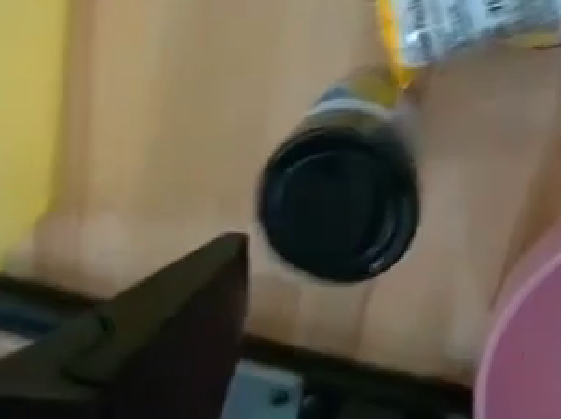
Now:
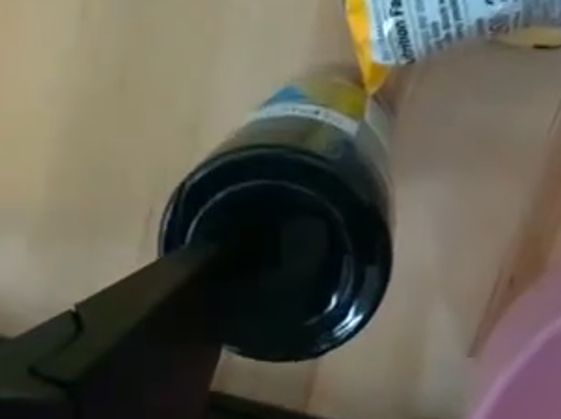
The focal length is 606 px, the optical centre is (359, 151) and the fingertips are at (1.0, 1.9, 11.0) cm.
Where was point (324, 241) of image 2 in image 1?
[372, 194]
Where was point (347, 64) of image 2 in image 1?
[382, 67]
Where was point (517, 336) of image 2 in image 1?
[521, 277]
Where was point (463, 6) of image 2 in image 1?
[472, 19]
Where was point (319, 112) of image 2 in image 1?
[363, 105]
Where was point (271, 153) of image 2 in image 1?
[329, 135]
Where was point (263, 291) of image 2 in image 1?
[331, 231]
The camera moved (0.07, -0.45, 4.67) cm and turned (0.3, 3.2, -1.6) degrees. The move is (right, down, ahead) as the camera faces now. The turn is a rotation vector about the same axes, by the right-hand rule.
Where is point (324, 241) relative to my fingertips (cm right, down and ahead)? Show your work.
Same point in image 1: (372, 194)
Lens distortion: small
Corrected for the turn = (372, 194) rotated by (-0.3, -3.2, 1.6) degrees = (337, 197)
Shift in y = 197 − 241 = -44 px
Pixels from centre = 197 − 151 = 46 px
Depth = (focal length × move down − pixels from centre × move ahead) / shift = (606 × (-0.45) − 46 × 4.67) / (-44) = (-272.7 − 214.82) / (-44) = -487.52 / (-44) = 11.1 cm
Right of the camera = (x − centre x) × depth / focal length = (324 − 359) × 11.1 / 606 = -0.6 cm
Down from the camera = (y − centre y) × depth / focal length = (241 − 151) × 11.1 / 606 = 1.6 cm
Offset = (right, down, depth) − fingertips = (-0.6, 1.6, 11.1) − (1.0, 1.9, 11.0) = (-1.6, -0.3, 0.1) cm
Between the fingers? yes
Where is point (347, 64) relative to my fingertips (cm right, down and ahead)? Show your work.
Same point in image 1: (382, 67)
Lens distortion: small
Corrected for the turn = (382, 67) rotated by (-0.3, -3.2, 1.6) degrees = (350, 70)
Shift in y = 70 − 64 = 6 px, too small to triangulate
Estimated depth ≈ 20.4 cm
Right of the camera = (x − centre x) × depth / focal length = (347 − 359) × 20.4 / 606 = -0.4 cm
Down from the camera = (y − centre y) × depth / focal length = (64 − 151) × 20.4 / 606 = -2.9 cm
Offset = (right, down, depth) − fingertips = (-0.4, -2.9, 20.4) − (1.0, 1.9, 11.0) = (-1.4, -4.8, 9.4) cm
Between the fingers? no
